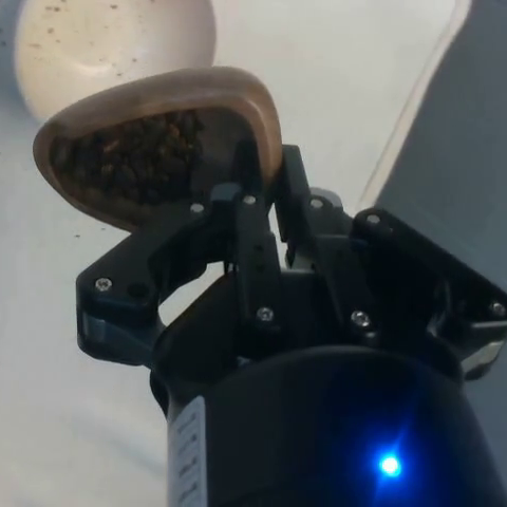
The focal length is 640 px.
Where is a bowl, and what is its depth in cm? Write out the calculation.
Pixel: (79, 48)
Edges: (15, 60), (212, 60)
Size in pixels = 212 - 15 = 197 px
Actual size ≈ 11.6 cm
Depth = focal length × actual size / size in pixels = 640 × 11.6 / 197 = 37.7 cm
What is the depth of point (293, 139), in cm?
51.2
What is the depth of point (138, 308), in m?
0.147
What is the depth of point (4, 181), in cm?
43.8
